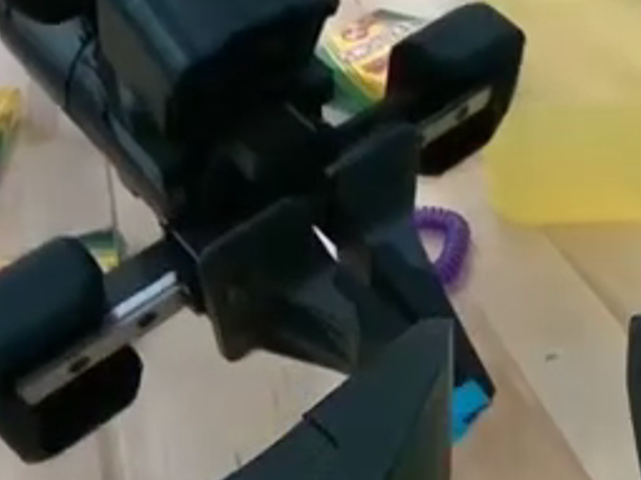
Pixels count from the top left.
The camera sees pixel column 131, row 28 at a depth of 19.3 centimetres.
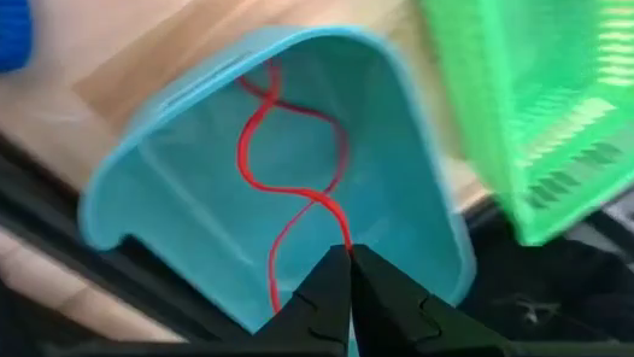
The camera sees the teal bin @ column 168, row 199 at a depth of 16.3 centimetres.
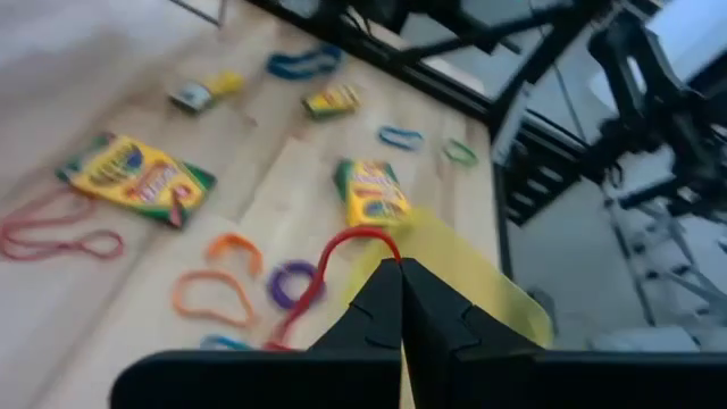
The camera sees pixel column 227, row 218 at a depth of 36.4 centimetres.
